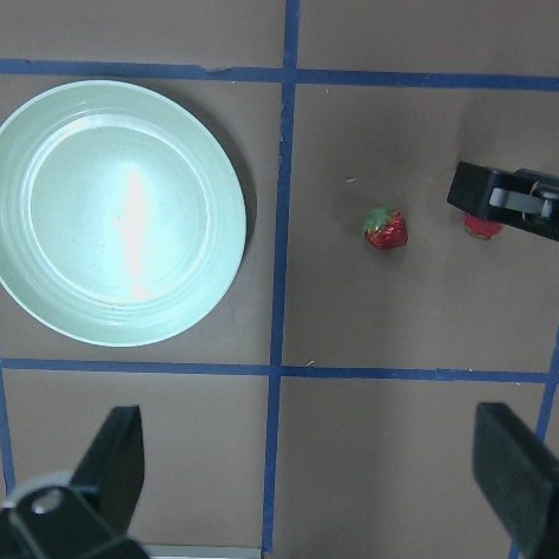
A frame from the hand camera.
> What's the left-right and up-down distance between where the gripper is pointing and the strawberry at <385, 230> (cm)? Answer in a sentence.
The move is 6.9 cm to the right and 2.4 cm up.
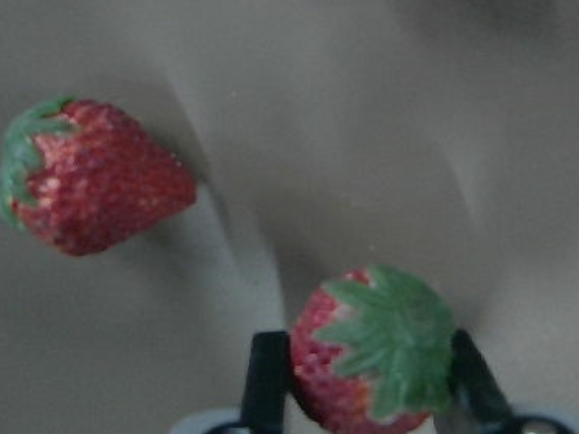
> What's the left-right and up-down distance between where the gripper is pointing and the strawberry at <85, 180> (cm)? Answer in a sentence.
The move is 5.4 cm to the left and 4.8 cm up.
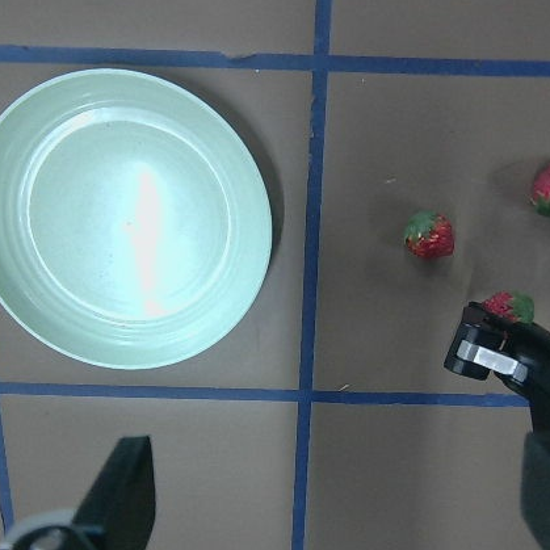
> What's the left-right and up-down distance between where the gripper is pointing and the plate at <120, 213> (cm)? Answer in a sentence.
The move is 13.5 cm to the left and 4.1 cm up.
